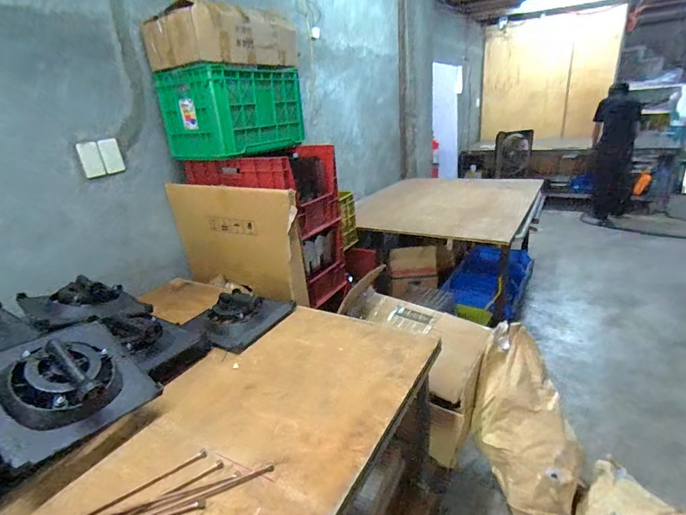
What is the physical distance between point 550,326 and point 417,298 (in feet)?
2.929

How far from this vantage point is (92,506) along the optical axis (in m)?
0.726

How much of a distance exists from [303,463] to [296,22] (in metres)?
2.172

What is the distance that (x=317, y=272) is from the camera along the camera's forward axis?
5.338 feet

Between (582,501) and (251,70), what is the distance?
1934 mm

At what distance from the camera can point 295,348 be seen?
111.2 centimetres

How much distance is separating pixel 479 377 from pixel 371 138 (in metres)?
1.927

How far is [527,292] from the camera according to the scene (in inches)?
104.81

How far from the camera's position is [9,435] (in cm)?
69.5

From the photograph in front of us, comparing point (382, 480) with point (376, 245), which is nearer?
point (382, 480)

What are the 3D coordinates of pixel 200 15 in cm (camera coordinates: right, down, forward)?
(-47.6, -80.9, 130.2)

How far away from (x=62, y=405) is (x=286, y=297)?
71.7 centimetres

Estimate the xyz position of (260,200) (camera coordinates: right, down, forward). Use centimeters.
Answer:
(-28.6, -19.8, 134.2)

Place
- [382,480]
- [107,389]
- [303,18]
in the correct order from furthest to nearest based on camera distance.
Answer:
[303,18]
[382,480]
[107,389]

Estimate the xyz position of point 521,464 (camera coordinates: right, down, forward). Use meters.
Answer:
(0.602, 0.696, 1.310)

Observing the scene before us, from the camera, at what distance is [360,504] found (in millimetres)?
1153

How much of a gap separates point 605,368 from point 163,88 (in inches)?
96.80

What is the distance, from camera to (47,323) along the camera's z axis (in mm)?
949

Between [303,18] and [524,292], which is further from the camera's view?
[524,292]

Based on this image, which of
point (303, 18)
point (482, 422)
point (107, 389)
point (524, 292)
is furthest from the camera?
point (524, 292)

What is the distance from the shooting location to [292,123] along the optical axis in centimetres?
165.6

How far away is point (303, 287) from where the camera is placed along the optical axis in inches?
54.05

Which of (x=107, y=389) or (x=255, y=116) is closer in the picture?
(x=107, y=389)
